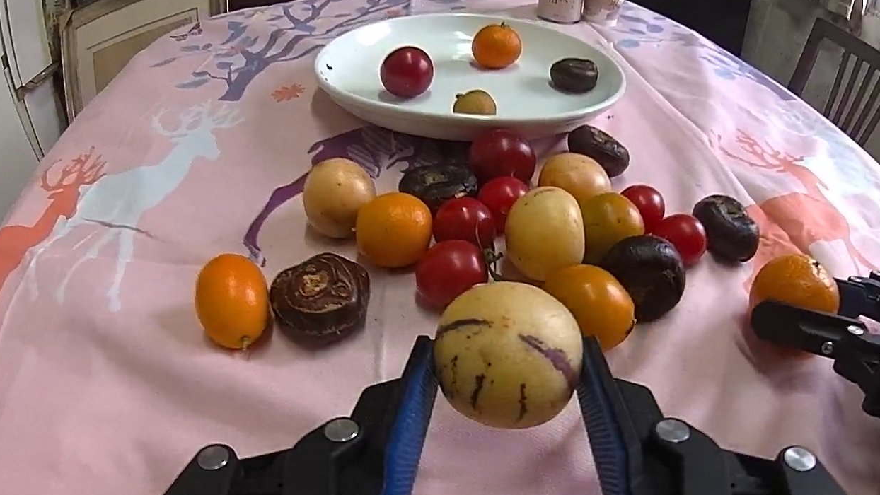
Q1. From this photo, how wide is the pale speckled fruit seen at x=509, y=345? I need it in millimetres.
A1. 38 mm

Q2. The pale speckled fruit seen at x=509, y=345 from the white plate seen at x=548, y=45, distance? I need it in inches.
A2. 15.0 in

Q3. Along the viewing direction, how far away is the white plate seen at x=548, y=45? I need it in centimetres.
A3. 41.1 cm

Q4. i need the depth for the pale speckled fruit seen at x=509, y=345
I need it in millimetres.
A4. 108 mm

